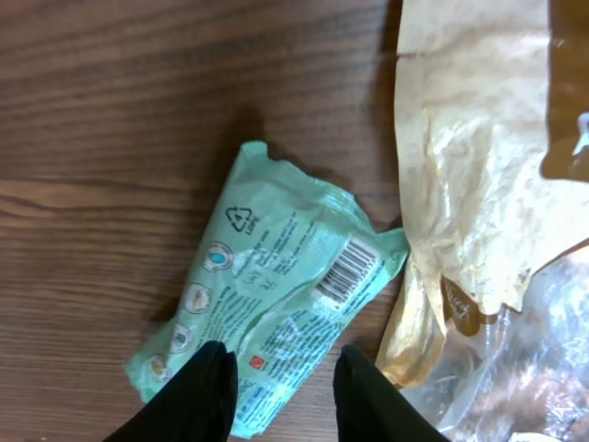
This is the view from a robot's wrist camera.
**Question:** Is the barcode located at (x=347, y=269) within 1 centimeter of the gripper's line of approach?
[1] No [2] Yes
**Answer:** 1

**Question:** What left-right and up-down translation of the end effector aligns it with the gold pouch located at (x=475, y=147), leaving depth alone?
[1] right: 6.2 centimeters and down: 3.9 centimeters [2] right: 6.2 centimeters and up: 3.9 centimeters [3] left: 6.2 centimeters and up: 3.9 centimeters [4] left: 6.2 centimeters and down: 3.9 centimeters
**Answer:** 2

**Question:** Are my fingertips within 3.1 centimeters of the recycling triangle located at (x=243, y=219)?
[1] Yes [2] No
**Answer:** 2

**Question:** How much distance separates the camera from the gold pouch located at (x=475, y=147)?
[1] 12.3 centimeters [2] 8.1 centimeters [3] 18.9 centimeters
**Answer:** 1

**Question:** how far to the green packet located at (x=279, y=295) from the fingertips
[1] 41.4 centimeters [2] 20.4 centimeters [3] 5.0 centimeters [4] 10.1 centimeters
**Answer:** 3

